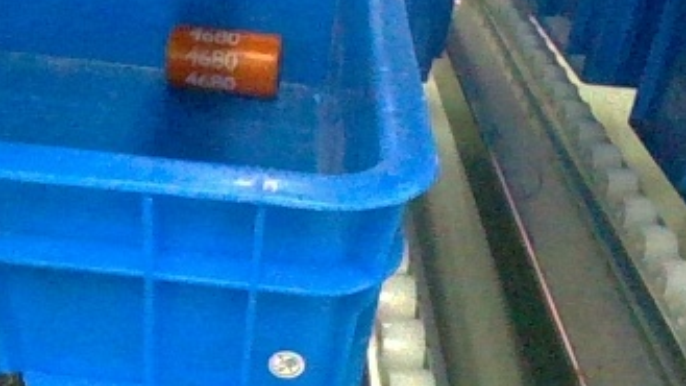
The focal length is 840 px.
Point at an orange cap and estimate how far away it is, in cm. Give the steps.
Position in the image: (222, 59)
Edge pixels: (165, 53), (279, 67)
Size in pixels = √((279 − 165)² + (67 − 53)²) = 115 px
Physical size ≈ 8.0 cm
Depth = focal length × physical size ÷ size in pixels = 840 × 8.0 ÷ 115 = 58.4 cm
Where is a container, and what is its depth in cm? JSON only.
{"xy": [30, 161], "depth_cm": 19.1}
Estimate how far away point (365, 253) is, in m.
0.208
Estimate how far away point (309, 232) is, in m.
0.202
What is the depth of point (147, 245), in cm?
20.1
